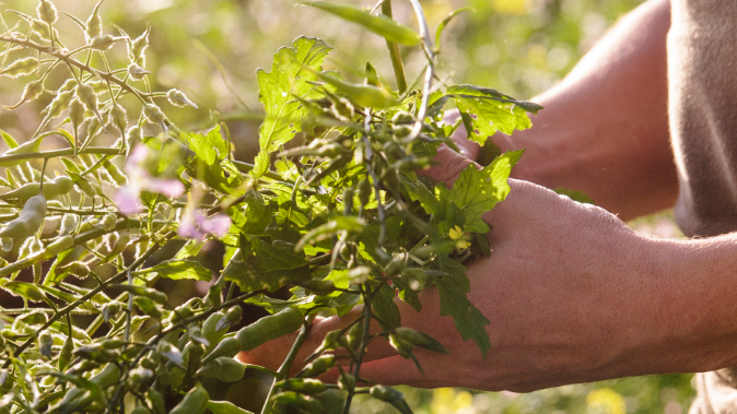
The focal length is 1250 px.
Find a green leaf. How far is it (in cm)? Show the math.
Pixel: (285, 95)
Edge pixels: (256, 177), (306, 38)
Apparent span = √((306 - 256)² + (177 - 38)²) = 148 px
Physical span ≈ 6.5 cm
Distance = focal length · physical span / apparent span = 1250 · 6.5 / 148 = 54.9 cm
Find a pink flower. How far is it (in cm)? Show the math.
Pixel: (142, 182)
Edge pixels: (115, 204), (176, 178)
Apparent span = √((176 - 115)² + (204 - 178)²) = 66 px
Physical span ≈ 2.6 cm
Distance = focal length · physical span / apparent span = 1250 · 2.6 / 66 = 49.2 cm
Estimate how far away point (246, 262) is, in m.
0.53
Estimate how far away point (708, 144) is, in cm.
74.3
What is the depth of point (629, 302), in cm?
62.4
